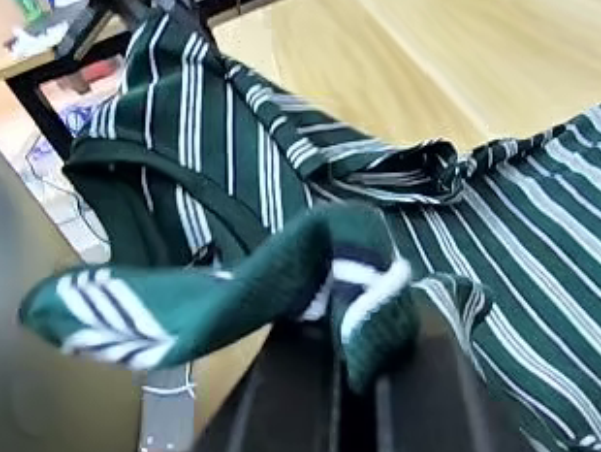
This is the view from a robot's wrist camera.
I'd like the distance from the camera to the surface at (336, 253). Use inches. It's about 3.0 in away.
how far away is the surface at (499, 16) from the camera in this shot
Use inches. 22.4 in from the camera.
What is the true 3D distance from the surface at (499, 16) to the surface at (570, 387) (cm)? Roughly 44.8 cm in a straight line.
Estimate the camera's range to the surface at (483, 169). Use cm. It's 36.1 cm away.
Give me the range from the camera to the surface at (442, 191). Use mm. 355 mm, roughly.
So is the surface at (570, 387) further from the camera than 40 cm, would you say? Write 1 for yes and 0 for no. 0
